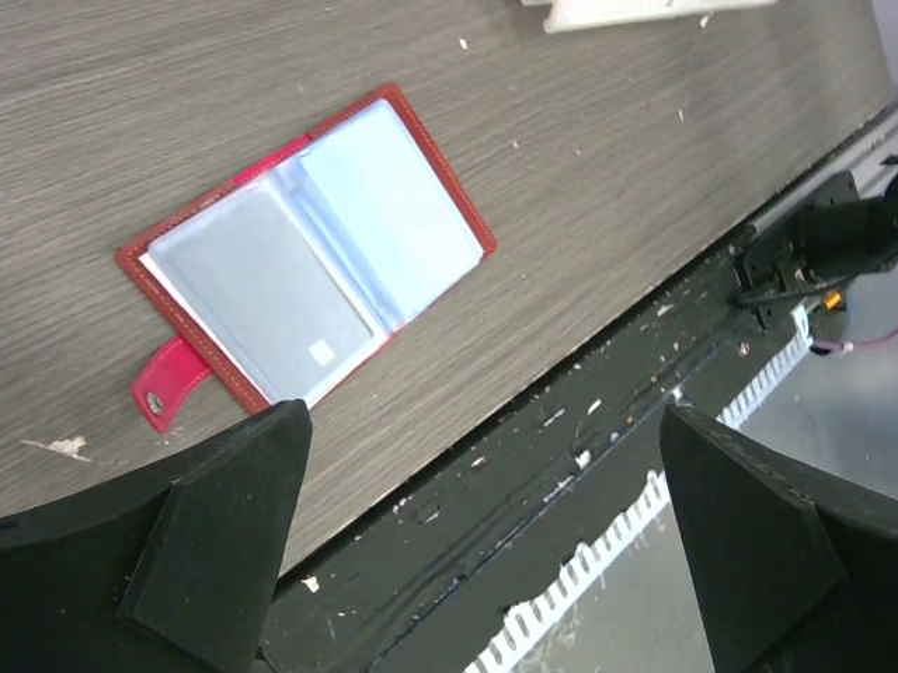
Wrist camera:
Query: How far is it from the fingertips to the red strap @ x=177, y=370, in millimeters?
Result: Roughly 169 millimeters.
